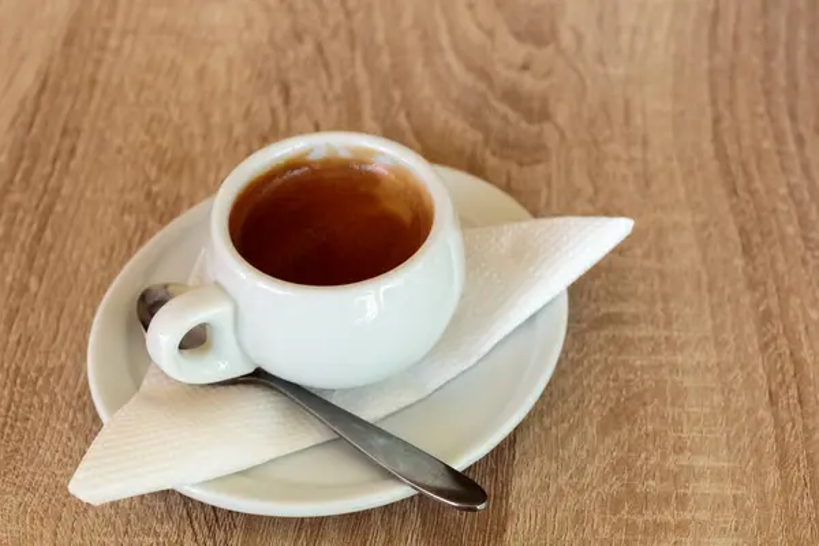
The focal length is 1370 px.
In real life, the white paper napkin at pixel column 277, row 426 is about 0.159 m long.
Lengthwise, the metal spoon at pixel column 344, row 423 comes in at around 0.099 m.
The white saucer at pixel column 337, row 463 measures 0.119 m across.
